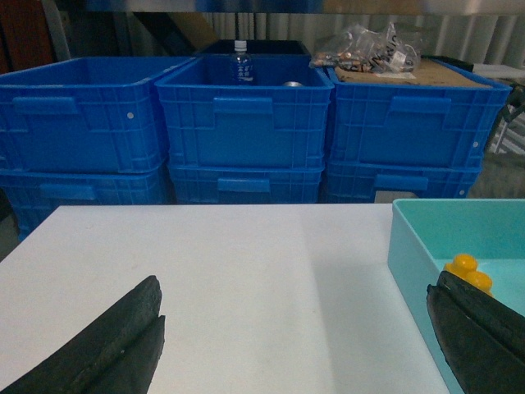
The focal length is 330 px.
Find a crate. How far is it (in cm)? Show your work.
Pixel: (267, 125)
Edge pixels: (165, 109), (326, 113)
Apparent span = √((326 - 165)² + (113 - 109)²) = 161 px
Real span ≈ 28.6 cm
Distance from the camera = focal length × real span / apparent span = 330 × 28.6 / 161 = 58.6 cm
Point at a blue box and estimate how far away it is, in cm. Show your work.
Pixel: (396, 125)
Edge pixels: (335, 115), (495, 115)
Apparent span = 495 - 335 = 160 px
Real span ≈ 29.8 cm
Distance from the camera = focal length × real span / apparent span = 330 × 29.8 / 160 = 61.5 cm
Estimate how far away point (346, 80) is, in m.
0.620
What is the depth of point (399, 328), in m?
0.380
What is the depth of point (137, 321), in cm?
8.3
